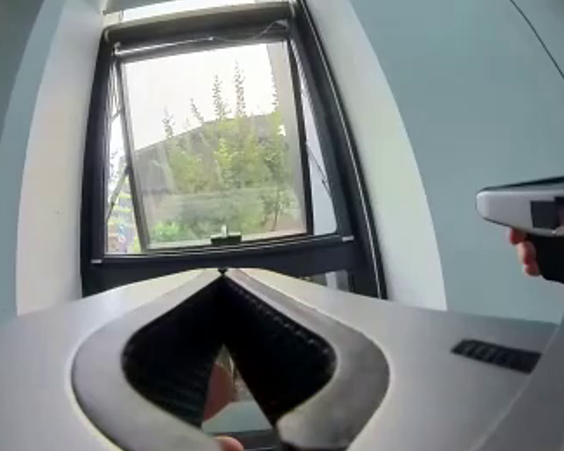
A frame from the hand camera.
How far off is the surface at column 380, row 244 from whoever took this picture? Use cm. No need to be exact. 67 centimeters.
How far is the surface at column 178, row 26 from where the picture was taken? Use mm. 664 millimeters.
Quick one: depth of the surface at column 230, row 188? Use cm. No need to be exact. 98 centimeters.
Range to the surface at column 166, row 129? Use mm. 864 millimeters.
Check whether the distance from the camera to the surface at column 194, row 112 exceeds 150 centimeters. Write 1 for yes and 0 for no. 0
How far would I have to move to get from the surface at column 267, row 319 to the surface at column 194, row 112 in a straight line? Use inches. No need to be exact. 37 inches.
